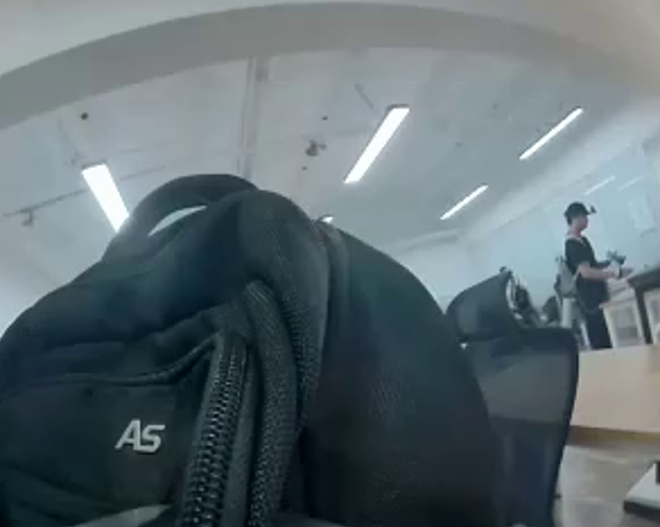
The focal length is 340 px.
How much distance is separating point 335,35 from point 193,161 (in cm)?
270.7

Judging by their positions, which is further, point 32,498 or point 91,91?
point 91,91

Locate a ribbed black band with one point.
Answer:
[233,435]

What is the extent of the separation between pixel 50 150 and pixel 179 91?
1204 mm

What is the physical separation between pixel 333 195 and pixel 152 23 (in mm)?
4808

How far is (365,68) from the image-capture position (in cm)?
343.5

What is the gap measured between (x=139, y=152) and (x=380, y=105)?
2.70 m

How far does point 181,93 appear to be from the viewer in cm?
263.2

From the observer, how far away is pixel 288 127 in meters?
3.82

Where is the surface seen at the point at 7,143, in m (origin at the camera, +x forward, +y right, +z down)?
(1.911, -2.376, -1.115)

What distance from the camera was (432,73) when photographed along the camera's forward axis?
3.82 meters

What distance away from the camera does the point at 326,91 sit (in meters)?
3.55

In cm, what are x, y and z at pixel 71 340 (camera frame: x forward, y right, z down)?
(14.2, -13.4, 3.7)

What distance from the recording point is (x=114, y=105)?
2.36 metres

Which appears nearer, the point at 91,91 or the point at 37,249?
the point at 91,91

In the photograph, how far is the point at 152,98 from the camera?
2525mm

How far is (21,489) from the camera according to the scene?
9.4 cm

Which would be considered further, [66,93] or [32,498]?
[66,93]
